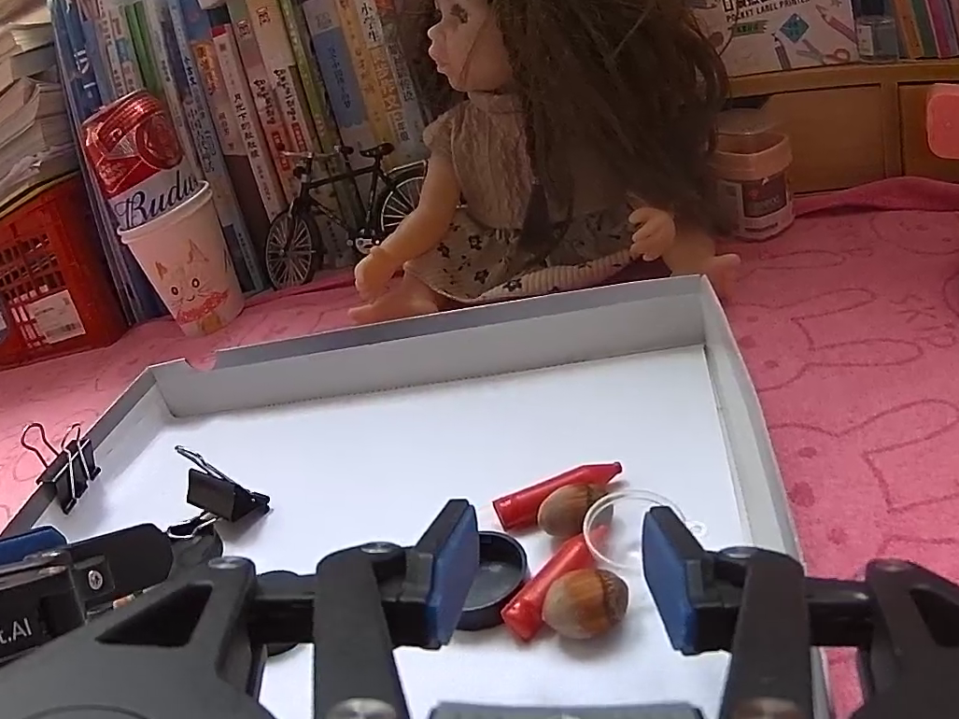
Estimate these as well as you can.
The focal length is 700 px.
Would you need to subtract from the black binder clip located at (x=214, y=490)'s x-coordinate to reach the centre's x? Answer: No.
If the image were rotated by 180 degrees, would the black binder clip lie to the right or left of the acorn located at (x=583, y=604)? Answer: Right.
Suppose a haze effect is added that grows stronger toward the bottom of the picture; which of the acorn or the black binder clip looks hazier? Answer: The acorn.
